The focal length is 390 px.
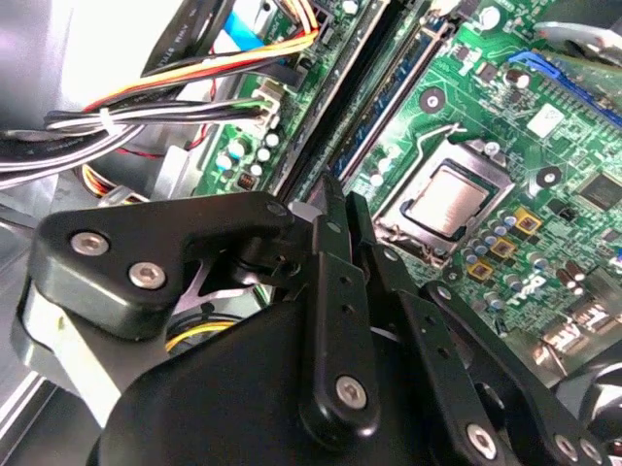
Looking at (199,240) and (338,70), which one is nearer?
(199,240)

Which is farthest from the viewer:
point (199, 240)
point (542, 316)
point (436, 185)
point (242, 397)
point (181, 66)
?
point (542, 316)

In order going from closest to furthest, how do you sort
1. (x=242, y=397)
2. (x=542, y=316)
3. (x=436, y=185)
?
(x=242, y=397)
(x=436, y=185)
(x=542, y=316)

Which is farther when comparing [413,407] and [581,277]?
[581,277]

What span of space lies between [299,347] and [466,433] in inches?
1.34

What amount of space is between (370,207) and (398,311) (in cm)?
11.5

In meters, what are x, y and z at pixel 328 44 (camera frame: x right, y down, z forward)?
(0.008, -0.080, 0.165)

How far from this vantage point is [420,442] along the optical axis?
0.071m

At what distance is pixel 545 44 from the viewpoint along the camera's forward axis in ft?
0.529

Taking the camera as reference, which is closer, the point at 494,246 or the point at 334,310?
the point at 334,310

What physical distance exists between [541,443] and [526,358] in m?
0.181

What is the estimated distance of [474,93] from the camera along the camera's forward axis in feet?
0.577

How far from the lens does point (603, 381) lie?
0.190 m

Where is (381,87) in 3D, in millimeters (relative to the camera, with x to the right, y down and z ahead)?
(32, -64, 172)

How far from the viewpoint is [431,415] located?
0.073 metres

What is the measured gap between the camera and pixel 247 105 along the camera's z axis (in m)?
0.154

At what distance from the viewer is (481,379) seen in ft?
0.346

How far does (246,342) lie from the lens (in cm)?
7.4

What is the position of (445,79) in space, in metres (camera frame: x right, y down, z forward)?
(0.061, -0.068, 0.173)

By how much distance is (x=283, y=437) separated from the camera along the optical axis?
0.061 meters

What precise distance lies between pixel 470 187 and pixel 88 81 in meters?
0.204

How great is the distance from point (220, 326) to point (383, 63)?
15.8cm

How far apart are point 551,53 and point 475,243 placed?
10.1 cm
